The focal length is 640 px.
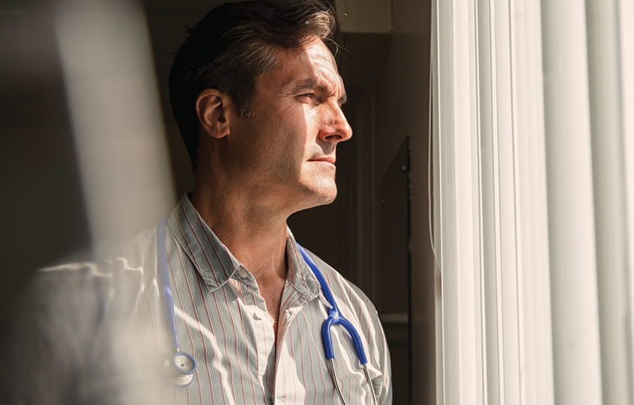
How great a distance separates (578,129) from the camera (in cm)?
39

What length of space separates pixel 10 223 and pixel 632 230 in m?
2.28

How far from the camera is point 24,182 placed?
2275 millimetres

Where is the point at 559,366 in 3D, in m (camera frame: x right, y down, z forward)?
(0.15, 0.10, 0.39)

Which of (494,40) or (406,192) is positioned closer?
(494,40)

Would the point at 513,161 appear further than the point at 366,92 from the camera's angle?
No

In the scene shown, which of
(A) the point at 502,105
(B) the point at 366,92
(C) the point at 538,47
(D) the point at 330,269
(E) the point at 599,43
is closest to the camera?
(E) the point at 599,43

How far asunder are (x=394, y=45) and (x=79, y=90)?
1.36 m

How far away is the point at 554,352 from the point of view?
0.39 m

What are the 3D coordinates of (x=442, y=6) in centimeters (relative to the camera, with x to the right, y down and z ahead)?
(14, -22, 73)

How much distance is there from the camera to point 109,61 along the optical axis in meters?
2.27

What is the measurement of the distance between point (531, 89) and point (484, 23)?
154 mm

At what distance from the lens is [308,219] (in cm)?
216

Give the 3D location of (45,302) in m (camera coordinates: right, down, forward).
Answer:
(-0.37, 0.13, 0.86)

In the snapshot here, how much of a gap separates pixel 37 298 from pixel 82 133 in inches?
59.7

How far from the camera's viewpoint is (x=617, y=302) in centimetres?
35

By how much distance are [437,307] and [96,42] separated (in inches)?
74.4

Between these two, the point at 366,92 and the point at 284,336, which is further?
the point at 366,92

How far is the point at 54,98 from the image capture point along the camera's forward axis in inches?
91.9

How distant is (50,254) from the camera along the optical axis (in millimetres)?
2291

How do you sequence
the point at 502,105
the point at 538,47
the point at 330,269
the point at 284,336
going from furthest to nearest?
1. the point at 330,269
2. the point at 284,336
3. the point at 502,105
4. the point at 538,47

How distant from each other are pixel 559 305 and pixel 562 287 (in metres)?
0.01

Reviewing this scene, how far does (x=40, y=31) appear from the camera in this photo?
2.26m
